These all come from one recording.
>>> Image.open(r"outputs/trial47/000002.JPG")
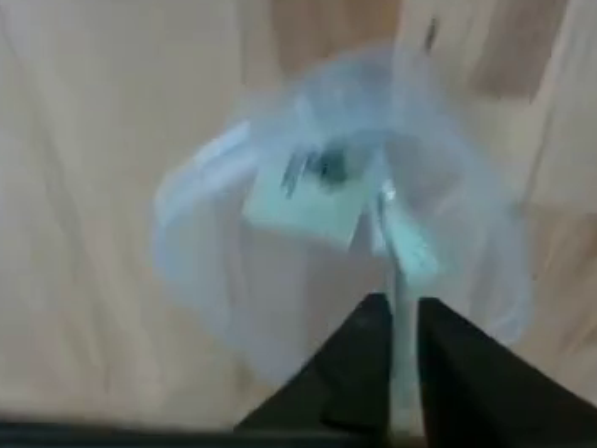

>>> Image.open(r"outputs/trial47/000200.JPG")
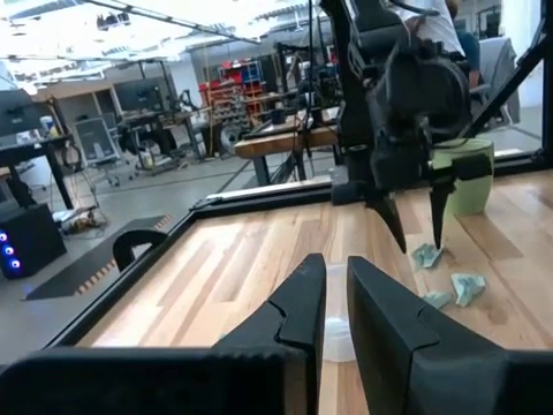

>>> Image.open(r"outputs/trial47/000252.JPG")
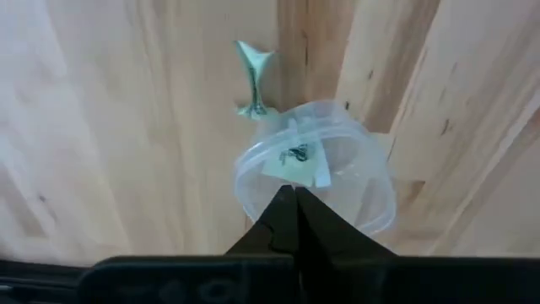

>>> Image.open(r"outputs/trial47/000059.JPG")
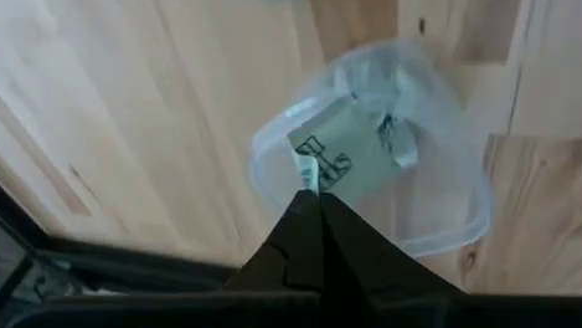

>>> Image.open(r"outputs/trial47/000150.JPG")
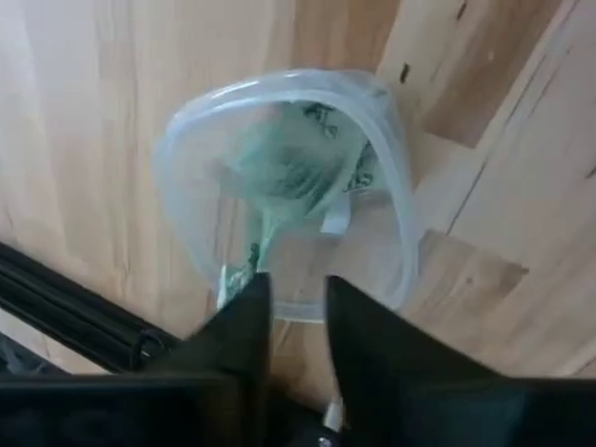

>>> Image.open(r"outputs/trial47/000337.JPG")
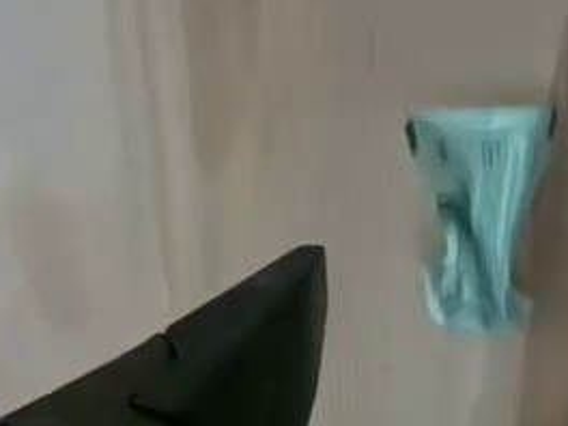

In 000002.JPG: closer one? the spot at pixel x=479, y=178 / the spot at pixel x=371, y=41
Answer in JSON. {"estimate": "spot at pixel x=371, y=41"}
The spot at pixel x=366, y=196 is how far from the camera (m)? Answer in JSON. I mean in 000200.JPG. {"estimate_m": 0.460}
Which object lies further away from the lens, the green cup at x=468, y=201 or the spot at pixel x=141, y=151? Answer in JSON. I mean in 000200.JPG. {"estimate": "spot at pixel x=141, y=151"}
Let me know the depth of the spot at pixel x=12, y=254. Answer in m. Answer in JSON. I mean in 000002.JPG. {"estimate_m": 0.234}
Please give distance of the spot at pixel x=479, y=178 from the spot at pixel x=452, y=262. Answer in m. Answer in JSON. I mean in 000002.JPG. {"estimate_m": 0.040}
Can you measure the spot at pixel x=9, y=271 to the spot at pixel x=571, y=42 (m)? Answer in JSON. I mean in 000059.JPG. {"estimate_m": 3.952}
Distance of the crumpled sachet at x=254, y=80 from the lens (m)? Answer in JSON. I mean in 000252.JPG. {"estimate_m": 0.178}
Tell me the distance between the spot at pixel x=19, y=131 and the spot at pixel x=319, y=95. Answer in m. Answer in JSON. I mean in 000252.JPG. {"estimate_m": 0.235}
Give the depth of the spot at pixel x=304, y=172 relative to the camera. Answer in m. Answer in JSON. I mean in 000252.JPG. {"estimate_m": 0.200}
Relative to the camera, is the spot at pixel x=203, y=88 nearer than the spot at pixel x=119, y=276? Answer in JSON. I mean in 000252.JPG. {"estimate": false}
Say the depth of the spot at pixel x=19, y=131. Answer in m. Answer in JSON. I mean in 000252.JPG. {"estimate_m": 0.215}
